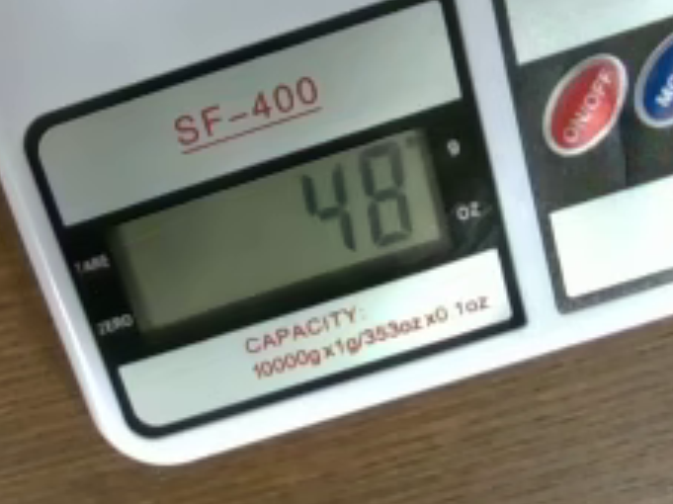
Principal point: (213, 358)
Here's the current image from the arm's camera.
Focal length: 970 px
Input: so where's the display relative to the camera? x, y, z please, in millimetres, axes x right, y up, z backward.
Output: 21, 23, -153
